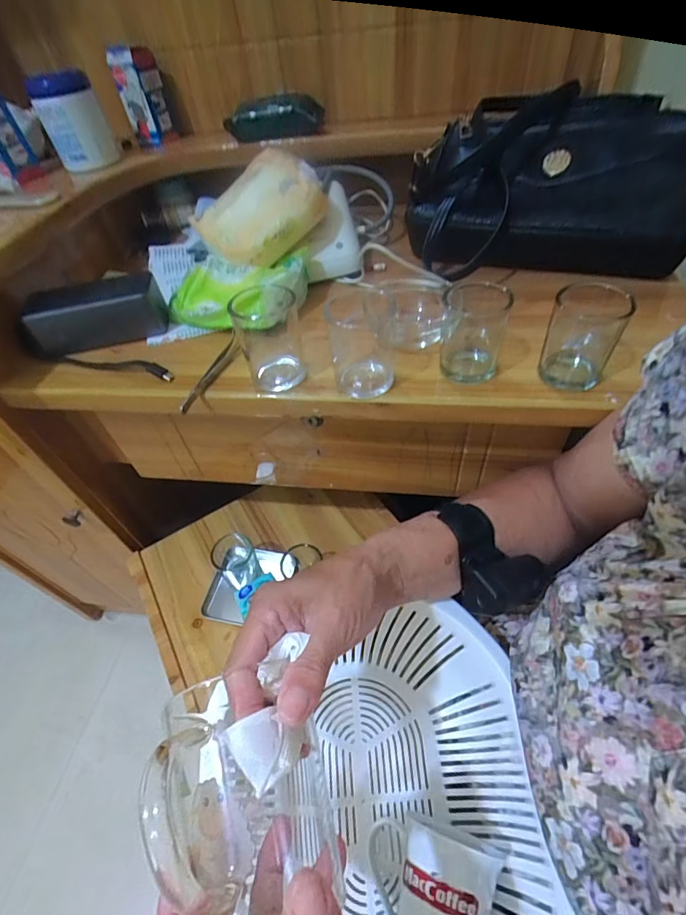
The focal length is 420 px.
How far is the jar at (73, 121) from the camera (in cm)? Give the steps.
Edges: (50, 72), (97, 171)
Real size ≈ 13.5 cm
Apparent size = sqrt((97 - 50)^2 + (171 - 72)^2) = 110 px
Distance = focal length * real size / apparent size = 420 * 13.5 / 110 = 51.5 cm
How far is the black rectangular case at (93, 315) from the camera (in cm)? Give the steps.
Edges: (18, 332), (164, 300)
Real size ≈ 15.8 cm
Apparent size = sqrt((164 - 18)^2 + (332 - 300)^2) = 149 px
Distance = focal length * real size / apparent size = 420 * 15.8 / 149 = 44.5 cm
